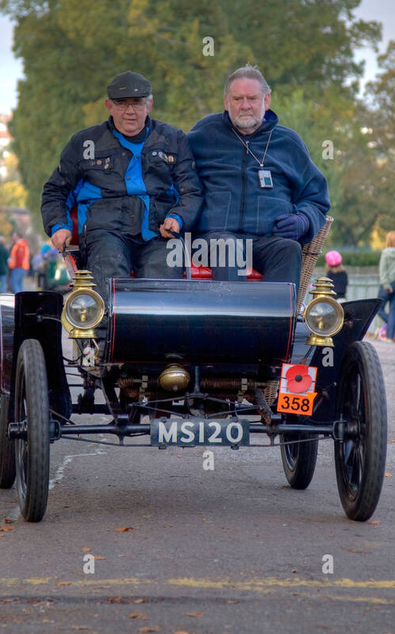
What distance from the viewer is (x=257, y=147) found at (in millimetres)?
7551

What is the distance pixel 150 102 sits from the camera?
25.3 ft

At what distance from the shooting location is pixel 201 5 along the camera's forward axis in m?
48.8

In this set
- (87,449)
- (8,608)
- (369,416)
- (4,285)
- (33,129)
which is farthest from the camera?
(33,129)

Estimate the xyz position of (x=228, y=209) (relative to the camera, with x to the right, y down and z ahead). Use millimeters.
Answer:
(169, -596, 7473)

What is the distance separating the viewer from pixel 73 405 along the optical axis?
24.4ft

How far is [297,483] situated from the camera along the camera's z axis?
8195mm

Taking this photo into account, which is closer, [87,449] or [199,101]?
[87,449]

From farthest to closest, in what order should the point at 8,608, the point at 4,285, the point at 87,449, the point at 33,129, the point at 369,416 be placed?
the point at 33,129, the point at 4,285, the point at 87,449, the point at 369,416, the point at 8,608

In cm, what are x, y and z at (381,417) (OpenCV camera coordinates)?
(89, 49, 658)

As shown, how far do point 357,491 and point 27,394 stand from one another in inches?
67.9

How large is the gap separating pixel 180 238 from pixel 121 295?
889mm

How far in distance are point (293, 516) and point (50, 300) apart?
171 centimetres

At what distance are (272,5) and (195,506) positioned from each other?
43.6 meters

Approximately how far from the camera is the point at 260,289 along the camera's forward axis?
22.4 ft

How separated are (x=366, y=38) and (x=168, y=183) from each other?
4630 cm

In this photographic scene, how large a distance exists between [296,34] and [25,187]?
53.1 ft

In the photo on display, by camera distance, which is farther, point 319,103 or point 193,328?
point 319,103

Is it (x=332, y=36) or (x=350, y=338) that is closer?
(x=350, y=338)

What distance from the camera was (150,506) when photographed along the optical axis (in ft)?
24.5

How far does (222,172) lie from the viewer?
7536 mm

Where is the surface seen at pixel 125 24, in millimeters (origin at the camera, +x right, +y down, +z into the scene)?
(-2658, -10793, 49800)

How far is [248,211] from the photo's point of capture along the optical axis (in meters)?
7.46
